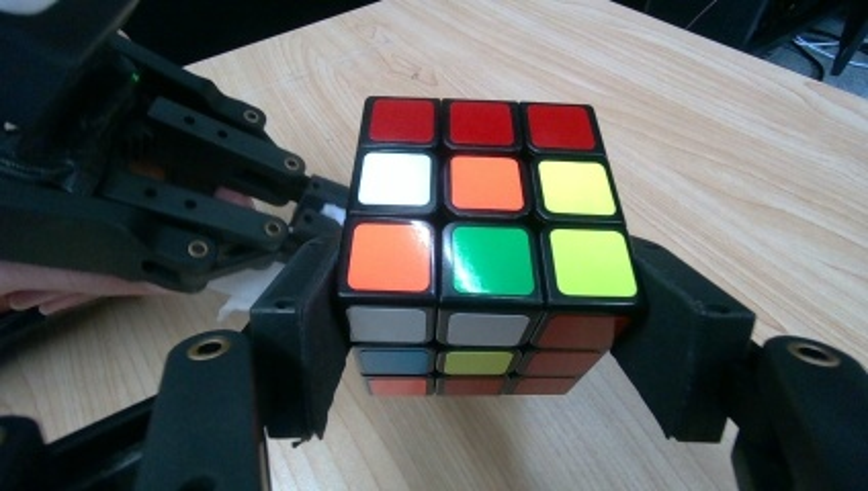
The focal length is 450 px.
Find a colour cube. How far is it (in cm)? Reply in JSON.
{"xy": [490, 291], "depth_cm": 7.1}
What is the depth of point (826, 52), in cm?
130.1
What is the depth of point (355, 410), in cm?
17.2
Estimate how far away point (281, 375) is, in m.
0.064
